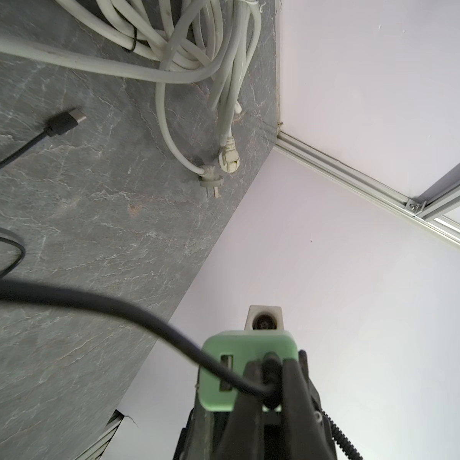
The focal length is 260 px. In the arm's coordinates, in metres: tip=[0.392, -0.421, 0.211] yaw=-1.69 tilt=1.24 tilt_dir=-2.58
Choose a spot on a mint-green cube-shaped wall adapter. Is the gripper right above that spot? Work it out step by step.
Mint-green cube-shaped wall adapter: pixel (243, 347)
Where the gripper would land: (232, 352)
Offset right in the picture: about 0.003 m
Offset up in the picture: about -0.002 m
Picture right, in the arm's axes = (cos(yaw), sin(yaw)) = (cos(-1.69), sin(-1.69)) = (-0.119, -0.993)
Picture up, in the arm's axes = (-sin(yaw), cos(yaw)) = (0.993, -0.119)
Move = offset right * picture right + offset up * picture up = 0.003 * (-0.119, -0.993) + (-0.002) * (0.993, -0.119) = (-0.002, -0.003) m
Target = tip + move = (0.392, -0.421) + (-0.002, -0.003) = (0.390, -0.424) m
Distance to move = sqrt((-0.002)^2 + (-0.003)^2) = 0.004 m
Lined up (within 0.02 m)? 0.004 < 0.02, so yes
